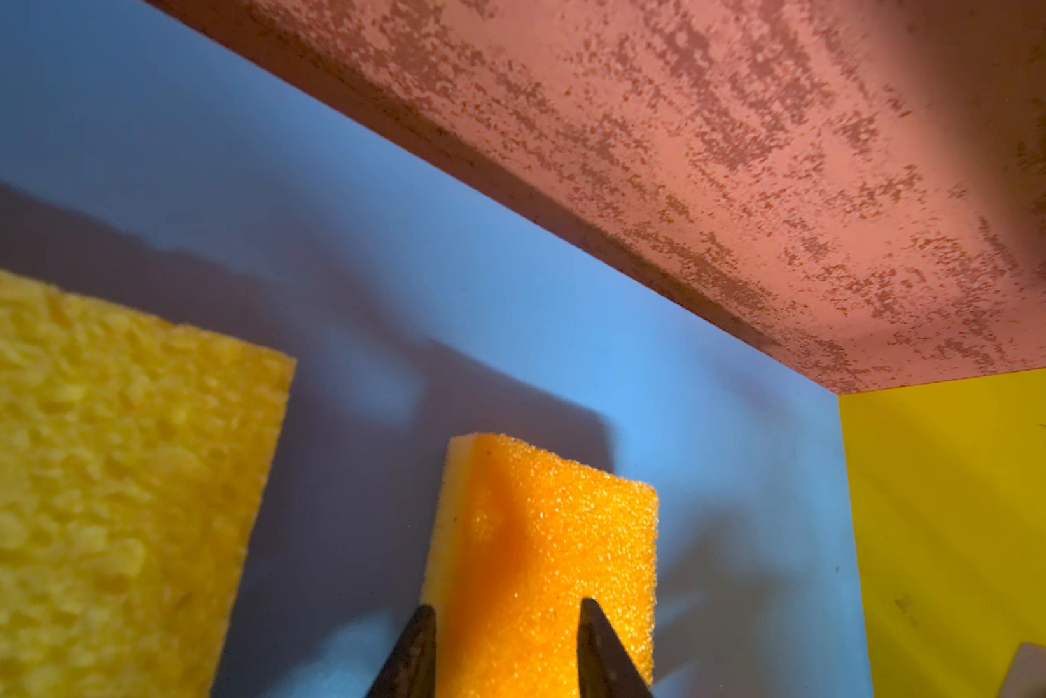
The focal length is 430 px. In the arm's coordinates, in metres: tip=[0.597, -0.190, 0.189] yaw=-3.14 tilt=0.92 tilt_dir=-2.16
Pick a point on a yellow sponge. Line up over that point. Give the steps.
Yellow sponge: at (68, 495)
Spot straight below the gripper: (493, 616)
Error right in the picture ≈ -0.077 m
Error up in the picture ≈ 0.025 m
Picture right, in the arm's axes = (cos(yaw), sin(yaw)) = (cos(-3.14), sin(-3.14)) = (-1.000, -0.002)
Picture up, in the arm's axes = (-sin(yaw), cos(yaw)) = (0.002, -1.000)
Move = error right · picture right + error up · picture up = -0.077 · (-1.000, -0.002) + 0.025 · (0.002, -1.000) = (0.077, -0.025) m
Goal = tip + move = (0.597, -0.190) + (0.077, -0.025) = (0.674, -0.215) m
Length of the move = √(0.077² + (-0.025)²) = 0.081 m
Lined up before moving (within 0.02 m)? 0.081 ≥ 0.02, so no
